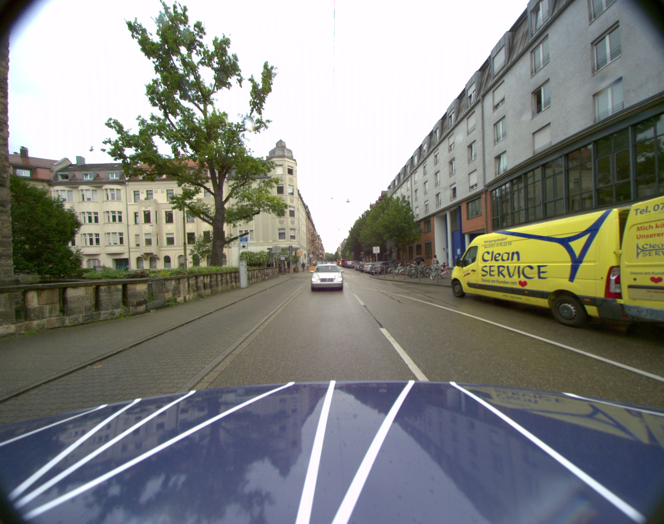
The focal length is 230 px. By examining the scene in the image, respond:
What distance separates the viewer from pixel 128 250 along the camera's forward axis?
38.0 metres

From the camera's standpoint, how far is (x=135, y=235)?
38058 mm

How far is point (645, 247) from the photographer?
3.84m

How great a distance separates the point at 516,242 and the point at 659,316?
10.6ft

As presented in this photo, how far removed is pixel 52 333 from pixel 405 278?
54.8 ft

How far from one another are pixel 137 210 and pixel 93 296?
1642 inches

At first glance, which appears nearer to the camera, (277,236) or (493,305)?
(493,305)

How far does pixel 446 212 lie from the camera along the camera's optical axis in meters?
29.0

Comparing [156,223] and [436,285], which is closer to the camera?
[436,285]

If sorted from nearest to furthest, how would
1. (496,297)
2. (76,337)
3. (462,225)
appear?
1. (76,337)
2. (496,297)
3. (462,225)

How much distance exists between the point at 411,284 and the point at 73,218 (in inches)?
743

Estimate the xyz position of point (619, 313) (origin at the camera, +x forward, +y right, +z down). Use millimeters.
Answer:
(4220, 5179, 892)

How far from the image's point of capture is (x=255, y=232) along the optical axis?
3810cm

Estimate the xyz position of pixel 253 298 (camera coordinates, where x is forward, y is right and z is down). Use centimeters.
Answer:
(1127, -384, 164)

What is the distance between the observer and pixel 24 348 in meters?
4.74

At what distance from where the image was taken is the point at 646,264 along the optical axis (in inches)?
150

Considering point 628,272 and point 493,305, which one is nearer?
point 628,272

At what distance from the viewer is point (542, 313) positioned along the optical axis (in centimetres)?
575

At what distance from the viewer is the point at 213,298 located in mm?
11226

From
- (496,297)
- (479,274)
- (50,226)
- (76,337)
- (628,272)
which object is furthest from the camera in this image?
(50,226)

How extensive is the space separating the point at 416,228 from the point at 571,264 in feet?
114

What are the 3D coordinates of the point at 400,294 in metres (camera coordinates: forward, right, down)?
(11.34, 3.26, 1.48)

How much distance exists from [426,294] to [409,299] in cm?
210
